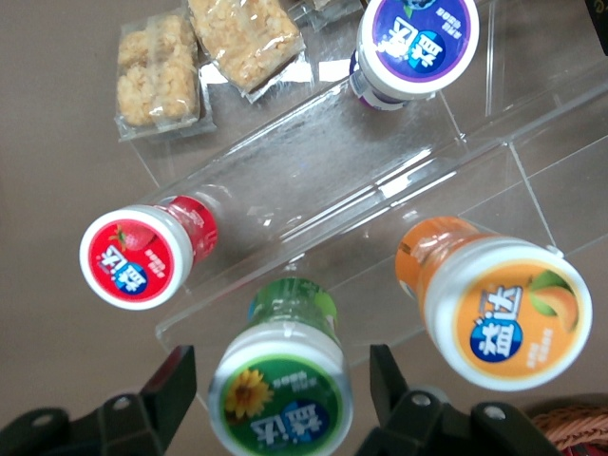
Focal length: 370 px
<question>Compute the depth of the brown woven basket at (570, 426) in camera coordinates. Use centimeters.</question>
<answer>The distance between the lens and the brown woven basket at (570, 426) is 33.0 centimeters.</answer>
